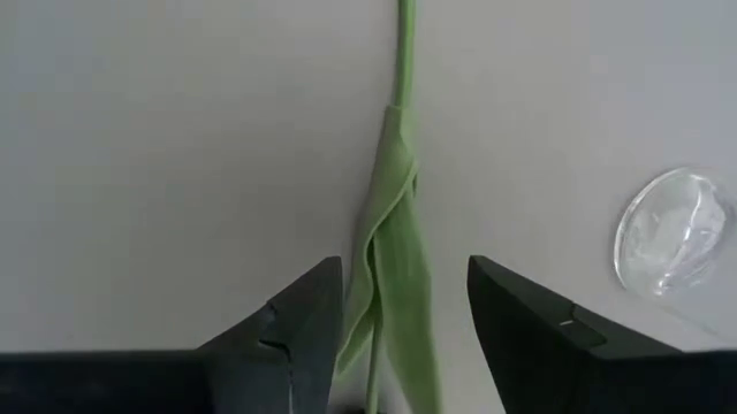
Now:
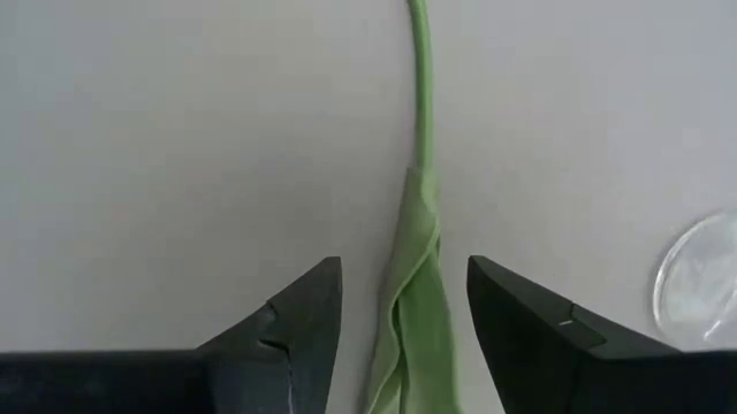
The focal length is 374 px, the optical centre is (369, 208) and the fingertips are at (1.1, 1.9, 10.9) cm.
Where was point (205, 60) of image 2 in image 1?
out of view
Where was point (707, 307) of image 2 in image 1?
[661, 256]
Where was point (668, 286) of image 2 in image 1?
[628, 237]
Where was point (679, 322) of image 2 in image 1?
[637, 270]
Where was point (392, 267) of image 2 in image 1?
[367, 204]
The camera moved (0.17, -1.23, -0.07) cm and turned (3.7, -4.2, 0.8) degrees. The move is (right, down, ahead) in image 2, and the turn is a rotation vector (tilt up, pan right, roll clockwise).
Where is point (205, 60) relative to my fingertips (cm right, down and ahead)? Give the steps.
Match in image 1: out of view, so can't triangulate
Depth ~ 11.9 cm
Right of the camera = (x - centre x) * depth / focal length = (205 - 369) * 11.9 / 374 = -5.2 cm
Down from the camera = (y - centre y) * depth / focal length = (60 - 208) * 11.9 / 374 = -4.7 cm
Offset = (right, down, depth) - fingertips = (-5.2, -4.7, 11.9) - (1.1, 1.9, 10.9) = (-6.3, -6.6, 1.0) cm
Would closing now pinch that exact spot? no
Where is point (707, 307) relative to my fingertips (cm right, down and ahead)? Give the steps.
Match in image 1: (661, 256)
Lens distortion: small
Corrected for the turn = (661, 256) rotated by (-3.7, 4.2, -0.8) degrees = (712, 280)
Disparity in y = 280 - 307 = -27 px
Pixels from centre = 280 - 208 = 72 px
Depth = (focal length * move down - pixels from centre * move ahead) / disparity = (374 * (-1.23) - 72 * (-0.07)) / (-27) = (-460.02 - (-5.04)) / (-27) = -454.98 / (-27) = 16.9 cm
Right of the camera ~ 15.5 cm
Down from the camera ~ 4.5 cm
Offset = (right, down, depth) - fingertips = (15.5, 4.5, 16.9) - (1.1, 1.9, 10.9) = (14.4, 2.6, 6.0) cm
Would closing now pinch that exact spot? no
